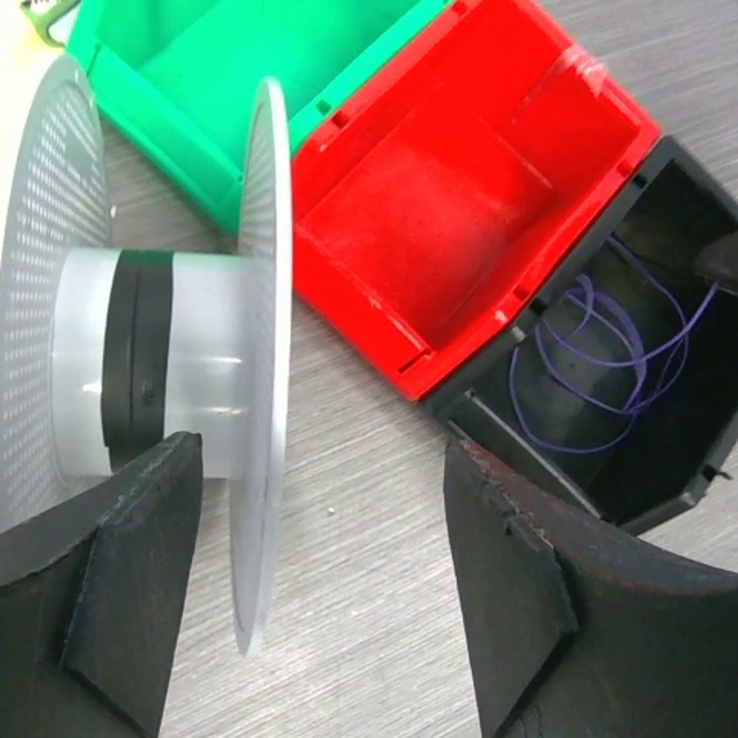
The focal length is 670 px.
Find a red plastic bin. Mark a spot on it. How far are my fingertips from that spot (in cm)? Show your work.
Where the fingertips would meet: at (321, 453), depth ≈ 14.9 cm
Red plastic bin: at (469, 160), depth ≈ 39.3 cm
Forward = object depth − fingertip depth = 39.3 − 14.9 = 24.4 cm
Right of the fingertips ≈ 8.4 cm
Down from the fingertips ≈ -14.4 cm
Distance = √(forward² + right² + down²) = √(24.4² + 8.4² + (-14.4)²) = 29.6 cm
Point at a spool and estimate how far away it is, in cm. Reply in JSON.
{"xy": [134, 339], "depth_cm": 20.1}
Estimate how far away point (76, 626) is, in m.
0.075
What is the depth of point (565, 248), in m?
0.310
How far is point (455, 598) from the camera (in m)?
0.351
